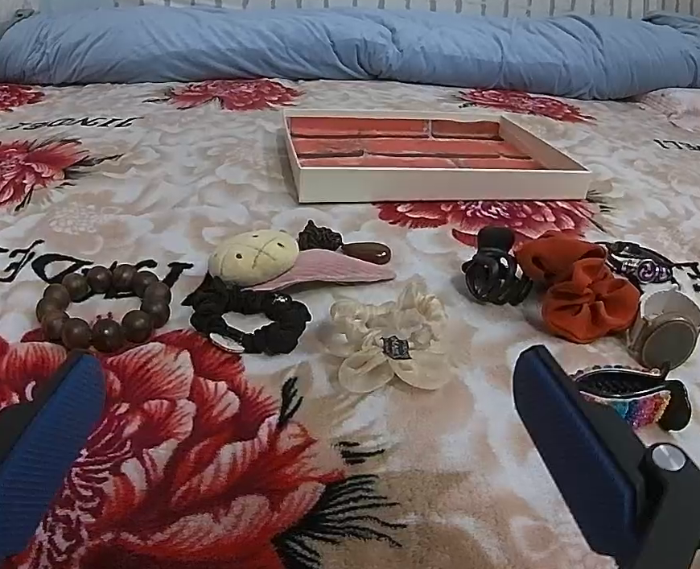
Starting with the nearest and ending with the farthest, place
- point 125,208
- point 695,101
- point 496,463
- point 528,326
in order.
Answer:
point 496,463 < point 528,326 < point 125,208 < point 695,101

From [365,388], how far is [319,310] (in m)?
0.08

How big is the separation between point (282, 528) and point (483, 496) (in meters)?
0.09

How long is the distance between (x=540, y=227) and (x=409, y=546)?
0.37 meters

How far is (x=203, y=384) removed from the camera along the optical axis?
25.4 cm

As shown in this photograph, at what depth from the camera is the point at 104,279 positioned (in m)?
0.32

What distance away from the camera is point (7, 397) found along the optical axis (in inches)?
8.33

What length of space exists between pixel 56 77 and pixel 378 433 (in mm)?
1128

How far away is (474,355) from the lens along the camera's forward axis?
0.29 meters

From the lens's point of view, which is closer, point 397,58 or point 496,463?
point 496,463

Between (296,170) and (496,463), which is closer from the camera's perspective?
(496,463)

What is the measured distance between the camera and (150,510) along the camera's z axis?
17.9 centimetres

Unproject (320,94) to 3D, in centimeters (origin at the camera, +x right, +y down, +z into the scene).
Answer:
(-5.3, -35.6, 88.9)

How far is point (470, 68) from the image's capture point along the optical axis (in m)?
1.01

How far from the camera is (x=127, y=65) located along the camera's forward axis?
93.4 centimetres

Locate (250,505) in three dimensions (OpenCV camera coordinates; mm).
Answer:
(-39, 94, 191)

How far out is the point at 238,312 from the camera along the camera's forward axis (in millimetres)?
315

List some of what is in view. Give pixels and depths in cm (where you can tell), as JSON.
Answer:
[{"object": "black scrunchie", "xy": [251, 315], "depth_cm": 31.3}, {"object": "cream scrunchie", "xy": [392, 336], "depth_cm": 27.8}, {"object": "rolled blue quilt", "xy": [356, 48], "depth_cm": 98.1}, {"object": "compartment tray", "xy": [432, 157]}, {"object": "cream bun-shaped clip", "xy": [255, 255], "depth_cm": 31.5}, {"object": "wooden bead bracelet", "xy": [104, 307]}]
